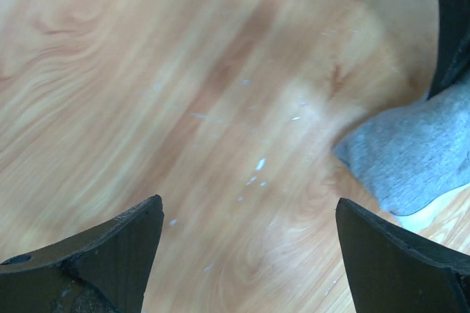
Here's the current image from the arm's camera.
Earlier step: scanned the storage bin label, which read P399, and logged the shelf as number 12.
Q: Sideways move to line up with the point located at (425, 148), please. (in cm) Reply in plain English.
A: The off-center distance of the point located at (425, 148) from the gripper centerline is 9.5 cm to the right.
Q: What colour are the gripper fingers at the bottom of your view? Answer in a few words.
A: Black or very dark grey
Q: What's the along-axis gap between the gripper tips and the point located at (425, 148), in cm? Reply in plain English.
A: Projected onto the approach axis, the distance from the fingertips to the point located at (425, 148) comes to 3.0 cm.
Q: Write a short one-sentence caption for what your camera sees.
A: A robot gripper hovers over a wood-grain surface with a piece of blue-grey fabric at the right.
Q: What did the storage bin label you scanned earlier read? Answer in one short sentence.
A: The storage bin label read P399.
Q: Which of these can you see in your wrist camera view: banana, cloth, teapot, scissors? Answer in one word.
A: Cloth
